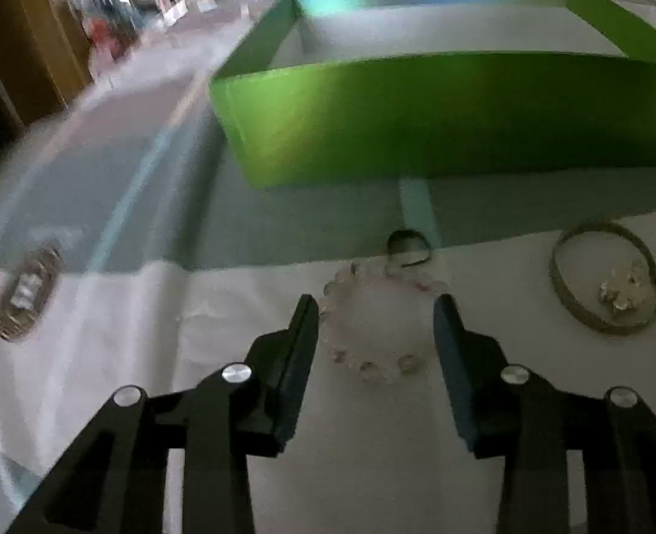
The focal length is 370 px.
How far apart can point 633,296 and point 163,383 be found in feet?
0.711

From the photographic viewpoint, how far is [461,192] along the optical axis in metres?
0.189

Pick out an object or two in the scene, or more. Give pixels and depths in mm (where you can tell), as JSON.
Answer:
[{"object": "green box", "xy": [453, 121], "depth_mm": 166}, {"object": "metal bangle", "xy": [605, 283]}, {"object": "dark ring", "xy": [409, 244]}, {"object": "pale bead bracelet", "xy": [383, 319]}]

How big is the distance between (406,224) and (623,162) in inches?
5.74

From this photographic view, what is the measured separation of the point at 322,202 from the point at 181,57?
0.381 metres

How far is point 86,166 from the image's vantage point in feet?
0.984

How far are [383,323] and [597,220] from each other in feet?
0.411

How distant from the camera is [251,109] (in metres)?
0.172

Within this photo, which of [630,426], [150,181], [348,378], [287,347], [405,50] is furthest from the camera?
[405,50]

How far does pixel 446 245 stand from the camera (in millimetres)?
172

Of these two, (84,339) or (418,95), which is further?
(84,339)

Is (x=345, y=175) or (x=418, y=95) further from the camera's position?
(x=345, y=175)

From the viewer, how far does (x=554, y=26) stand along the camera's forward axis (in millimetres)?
252

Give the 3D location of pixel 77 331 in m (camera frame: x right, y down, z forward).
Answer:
(-0.150, 0.045, 0.186)

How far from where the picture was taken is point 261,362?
9.1 centimetres

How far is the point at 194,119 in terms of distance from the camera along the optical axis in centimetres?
29.6

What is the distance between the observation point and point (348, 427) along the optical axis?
134 millimetres

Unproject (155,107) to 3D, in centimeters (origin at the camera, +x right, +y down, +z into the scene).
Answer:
(-18.8, -15.9, 33.9)
